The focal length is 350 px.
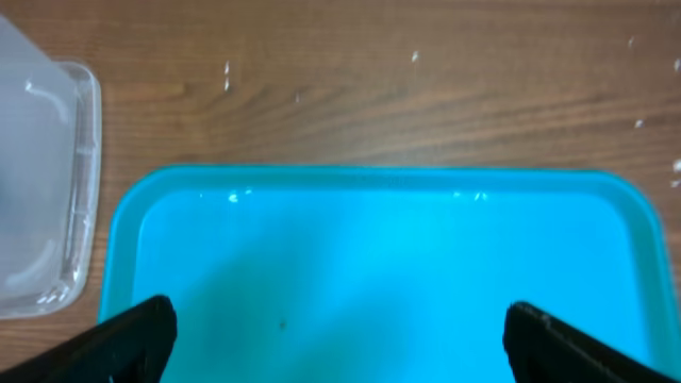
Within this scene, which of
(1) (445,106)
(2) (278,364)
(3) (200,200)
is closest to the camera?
(2) (278,364)

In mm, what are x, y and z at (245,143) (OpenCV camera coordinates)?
(-79, -40, 278)

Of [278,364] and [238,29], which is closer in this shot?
[278,364]

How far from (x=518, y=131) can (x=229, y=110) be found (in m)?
0.244

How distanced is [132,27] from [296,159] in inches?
7.30

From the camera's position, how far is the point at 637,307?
26.4 centimetres

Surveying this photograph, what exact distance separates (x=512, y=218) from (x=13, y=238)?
37.9 centimetres

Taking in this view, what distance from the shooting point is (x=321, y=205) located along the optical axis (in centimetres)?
26.8

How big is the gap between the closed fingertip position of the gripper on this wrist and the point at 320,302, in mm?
165

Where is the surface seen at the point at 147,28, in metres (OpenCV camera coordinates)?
(-0.169, -0.142, 0.295)

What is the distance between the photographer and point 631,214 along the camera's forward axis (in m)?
0.272

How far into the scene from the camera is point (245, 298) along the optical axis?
0.251 metres

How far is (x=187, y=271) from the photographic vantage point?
252mm

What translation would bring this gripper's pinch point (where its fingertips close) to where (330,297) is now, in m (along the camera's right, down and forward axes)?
(-0.008, 0.043, 0.159)

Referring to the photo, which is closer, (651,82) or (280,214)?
(280,214)

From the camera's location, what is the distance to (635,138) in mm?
297

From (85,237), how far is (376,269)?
21.7 centimetres

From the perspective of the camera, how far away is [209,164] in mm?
273

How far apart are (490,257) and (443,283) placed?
0.043 m

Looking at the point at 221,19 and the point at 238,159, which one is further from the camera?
the point at 221,19

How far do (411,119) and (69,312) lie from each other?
296 mm

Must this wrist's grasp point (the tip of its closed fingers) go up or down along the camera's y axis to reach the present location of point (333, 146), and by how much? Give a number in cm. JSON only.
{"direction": "up", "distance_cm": 7.1}

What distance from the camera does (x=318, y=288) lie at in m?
0.255

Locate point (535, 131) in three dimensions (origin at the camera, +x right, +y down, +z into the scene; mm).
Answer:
(165, -52, 294)

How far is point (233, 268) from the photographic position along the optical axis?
10.03 inches

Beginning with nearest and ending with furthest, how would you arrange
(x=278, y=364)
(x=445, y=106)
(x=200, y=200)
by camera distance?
(x=278, y=364) < (x=200, y=200) < (x=445, y=106)

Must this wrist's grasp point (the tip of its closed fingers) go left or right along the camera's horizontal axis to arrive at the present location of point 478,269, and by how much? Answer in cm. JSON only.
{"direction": "right", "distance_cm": 10.5}
